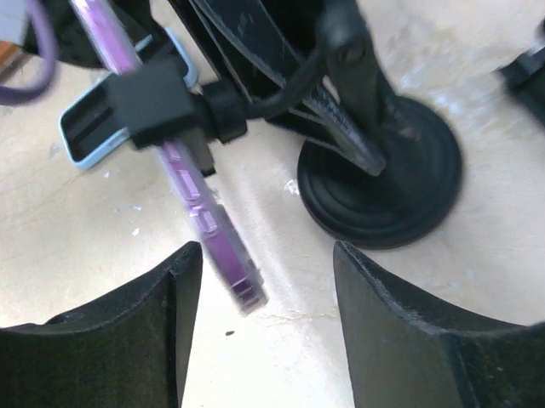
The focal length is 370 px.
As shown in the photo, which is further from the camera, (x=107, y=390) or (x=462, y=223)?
(x=462, y=223)

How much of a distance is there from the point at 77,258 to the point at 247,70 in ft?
0.854

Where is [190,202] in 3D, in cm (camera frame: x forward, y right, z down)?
(11.9, -2.6, 0.0)

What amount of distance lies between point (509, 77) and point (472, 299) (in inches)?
5.70

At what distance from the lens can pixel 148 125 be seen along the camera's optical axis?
4.47 inches

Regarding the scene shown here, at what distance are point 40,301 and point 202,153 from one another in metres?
0.301

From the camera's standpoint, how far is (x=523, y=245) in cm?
22.4

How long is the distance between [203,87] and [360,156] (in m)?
0.082

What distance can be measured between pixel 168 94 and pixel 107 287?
25.6 cm

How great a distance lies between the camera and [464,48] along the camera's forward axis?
0.877 feet

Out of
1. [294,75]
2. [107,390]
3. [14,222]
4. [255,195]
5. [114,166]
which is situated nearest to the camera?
[107,390]

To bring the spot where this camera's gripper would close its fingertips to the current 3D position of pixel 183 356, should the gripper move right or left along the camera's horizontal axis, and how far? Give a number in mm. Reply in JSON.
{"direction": "left", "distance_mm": 26}

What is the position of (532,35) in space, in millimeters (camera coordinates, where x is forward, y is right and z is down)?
(254, 179, -116)

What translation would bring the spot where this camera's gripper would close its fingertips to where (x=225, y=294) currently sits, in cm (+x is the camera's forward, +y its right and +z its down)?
(13.2, -3.4, 5.2)

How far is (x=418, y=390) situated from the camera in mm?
65

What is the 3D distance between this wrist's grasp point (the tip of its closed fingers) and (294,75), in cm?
7.6

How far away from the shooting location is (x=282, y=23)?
0.575 feet

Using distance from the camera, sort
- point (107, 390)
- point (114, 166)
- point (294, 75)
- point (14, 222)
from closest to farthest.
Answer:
point (107, 390), point (294, 75), point (114, 166), point (14, 222)

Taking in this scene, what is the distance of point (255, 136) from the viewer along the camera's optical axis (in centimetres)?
30.8

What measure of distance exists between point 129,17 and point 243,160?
0.128 m

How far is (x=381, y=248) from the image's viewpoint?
9.69 inches

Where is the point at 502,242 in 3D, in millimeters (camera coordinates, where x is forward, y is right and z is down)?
(228, 143, 24)

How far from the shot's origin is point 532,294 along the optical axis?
0.708ft

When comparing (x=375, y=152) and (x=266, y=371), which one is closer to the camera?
(x=375, y=152)

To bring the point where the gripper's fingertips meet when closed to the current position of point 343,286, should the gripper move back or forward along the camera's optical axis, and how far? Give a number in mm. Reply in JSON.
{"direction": "back", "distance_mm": 21}

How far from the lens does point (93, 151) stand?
1.159 ft

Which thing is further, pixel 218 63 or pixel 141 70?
pixel 218 63
